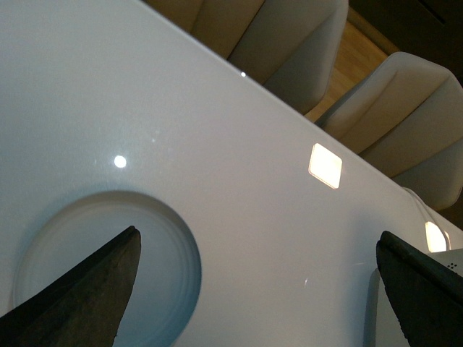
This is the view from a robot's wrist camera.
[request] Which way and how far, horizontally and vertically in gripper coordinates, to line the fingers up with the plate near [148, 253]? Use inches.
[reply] left: 4.5 / down: 7.7
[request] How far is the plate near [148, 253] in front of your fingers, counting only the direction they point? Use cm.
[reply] 19.1
